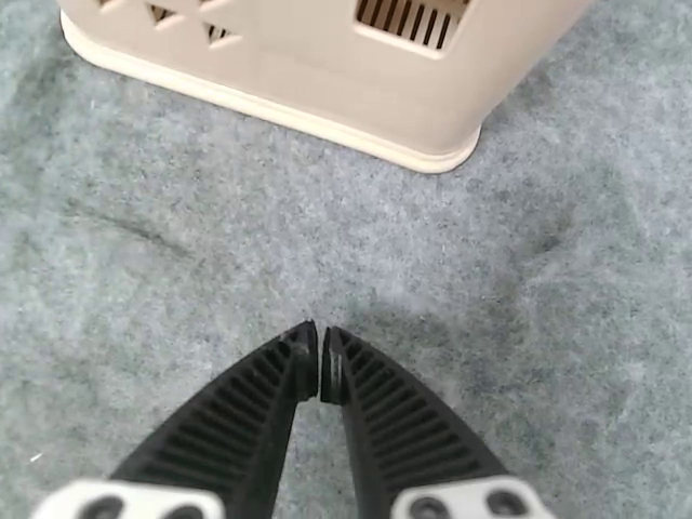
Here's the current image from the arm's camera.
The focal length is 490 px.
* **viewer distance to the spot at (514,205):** 17 centimeters
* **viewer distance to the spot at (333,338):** 12 centimeters
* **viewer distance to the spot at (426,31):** 14 centimeters
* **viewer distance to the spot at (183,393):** 14 centimeters
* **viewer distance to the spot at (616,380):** 16 centimeters
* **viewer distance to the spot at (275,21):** 12 centimeters
